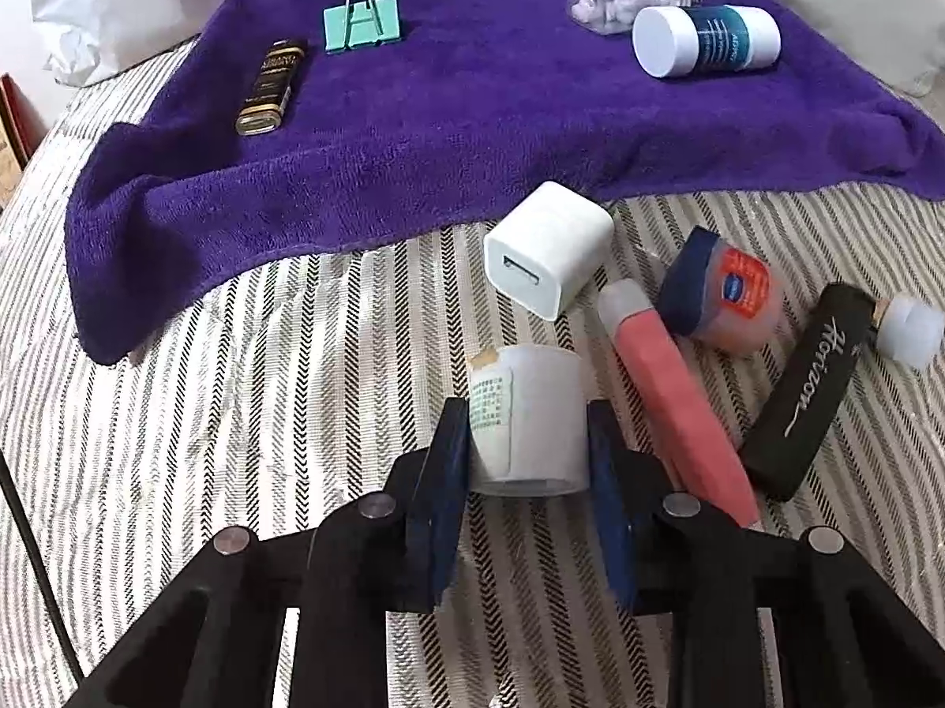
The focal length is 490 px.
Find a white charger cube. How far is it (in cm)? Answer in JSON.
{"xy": [544, 250], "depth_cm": 12.8}
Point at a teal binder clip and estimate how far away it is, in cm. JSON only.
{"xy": [351, 25], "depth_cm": 21.8}
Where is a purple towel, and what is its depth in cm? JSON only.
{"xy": [496, 97], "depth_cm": 19.8}
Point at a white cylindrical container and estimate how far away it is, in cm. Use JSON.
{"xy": [702, 39], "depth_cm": 19.1}
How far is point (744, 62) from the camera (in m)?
0.21
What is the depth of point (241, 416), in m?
0.12
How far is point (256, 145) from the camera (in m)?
0.18
